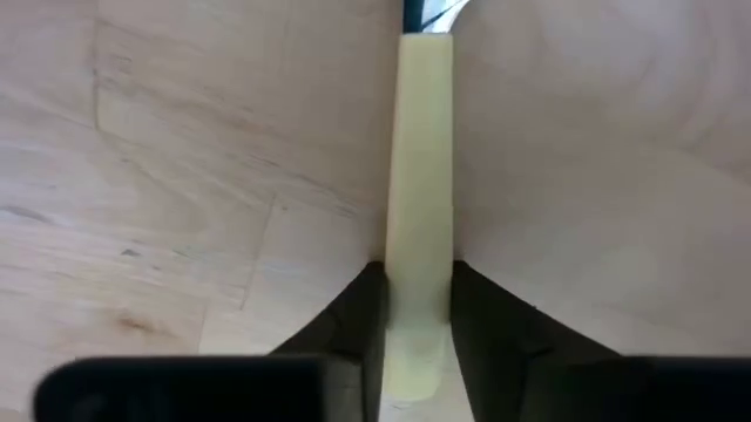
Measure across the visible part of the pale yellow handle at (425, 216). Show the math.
Actual span ≈ 1.4 cm
Edges: (389, 216), (452, 217)
Apparent span = √((452 - 389)² + (217 - 216)²) = 63 px
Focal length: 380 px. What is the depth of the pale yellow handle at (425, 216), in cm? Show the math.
Depth = focal length · actual span / apparent span = 380 · 1.4 / 63 = 8.4 cm
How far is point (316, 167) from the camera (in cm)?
8.0
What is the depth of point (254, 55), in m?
0.07
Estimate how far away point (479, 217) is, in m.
0.09
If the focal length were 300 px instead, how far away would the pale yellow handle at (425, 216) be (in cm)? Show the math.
Depth = focal length · actual span / apparent span = 300 · 1.4 / 63 = 6.7 cm
